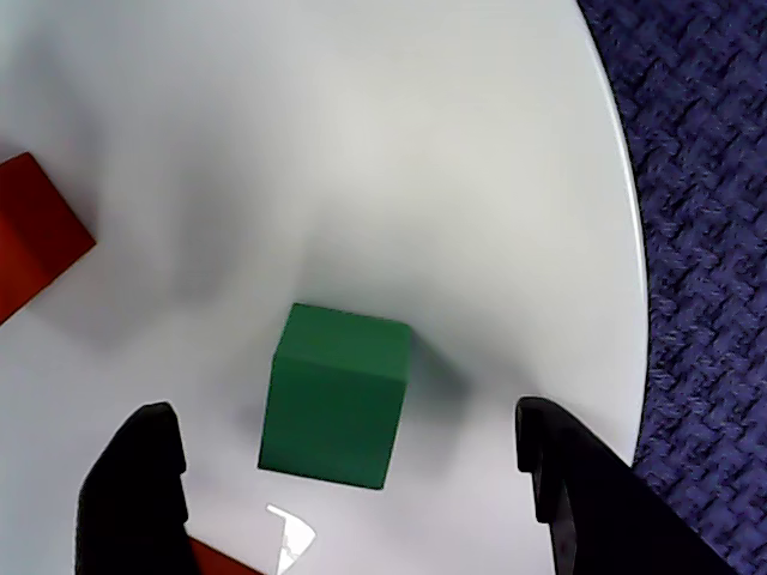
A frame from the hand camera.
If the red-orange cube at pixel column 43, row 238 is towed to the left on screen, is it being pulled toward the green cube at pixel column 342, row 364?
no
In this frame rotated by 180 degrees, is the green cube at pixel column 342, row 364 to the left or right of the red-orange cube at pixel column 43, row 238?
left
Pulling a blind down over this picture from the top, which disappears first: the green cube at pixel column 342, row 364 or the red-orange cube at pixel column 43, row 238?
the red-orange cube
